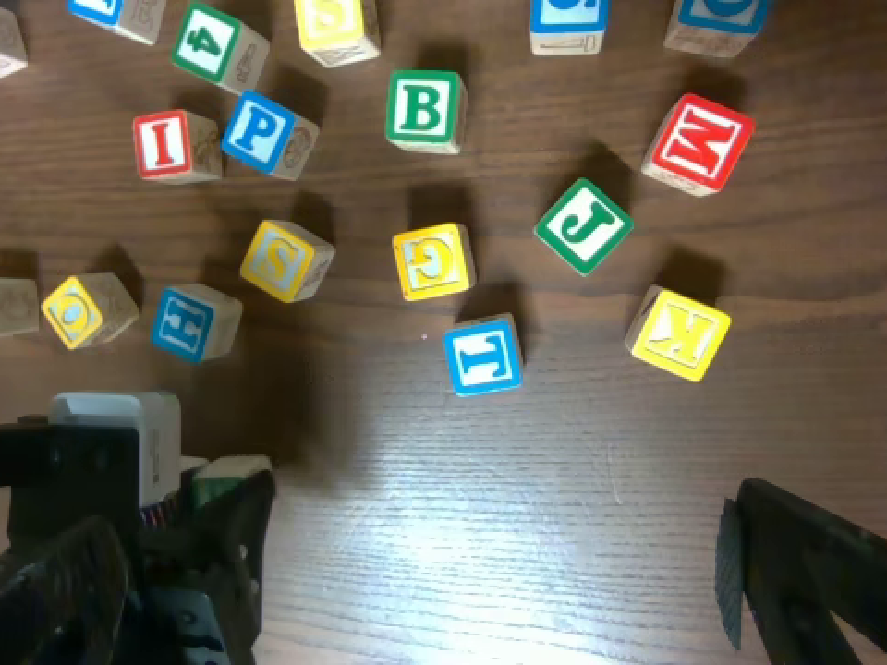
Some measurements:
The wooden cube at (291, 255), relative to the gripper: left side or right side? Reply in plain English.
To reach the wooden cube at (291, 255), the hand has to go left.
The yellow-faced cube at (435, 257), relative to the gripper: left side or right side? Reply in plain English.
To reach the yellow-faced cube at (435, 257), the hand has to go right.
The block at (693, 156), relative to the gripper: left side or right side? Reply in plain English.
To reach the block at (693, 156), the hand has to go right.
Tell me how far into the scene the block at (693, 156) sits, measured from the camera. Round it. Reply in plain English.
The range from the camera to the block at (693, 156) is 9 inches.
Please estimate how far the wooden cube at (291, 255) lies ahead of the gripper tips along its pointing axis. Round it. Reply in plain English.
Measured along the approach axis, the fingertips are short of the wooden cube at (291, 255) by 8 inches.
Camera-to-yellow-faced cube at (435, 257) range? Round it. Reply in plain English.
The scene depth at the yellow-faced cube at (435, 257) is 10 inches.
